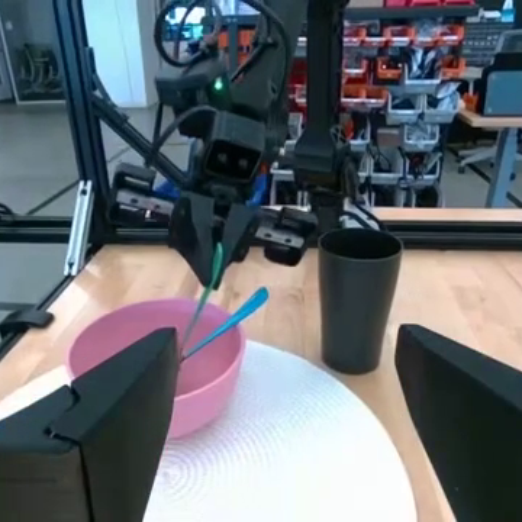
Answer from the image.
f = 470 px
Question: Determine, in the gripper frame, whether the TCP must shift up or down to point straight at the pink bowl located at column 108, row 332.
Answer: down

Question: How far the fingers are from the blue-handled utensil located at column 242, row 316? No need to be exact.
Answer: 30 cm

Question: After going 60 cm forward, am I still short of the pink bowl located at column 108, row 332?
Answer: nope

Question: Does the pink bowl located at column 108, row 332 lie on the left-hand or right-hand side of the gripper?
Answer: left

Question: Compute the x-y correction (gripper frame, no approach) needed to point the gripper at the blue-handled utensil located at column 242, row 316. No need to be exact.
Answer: left by 1 cm, down by 13 cm

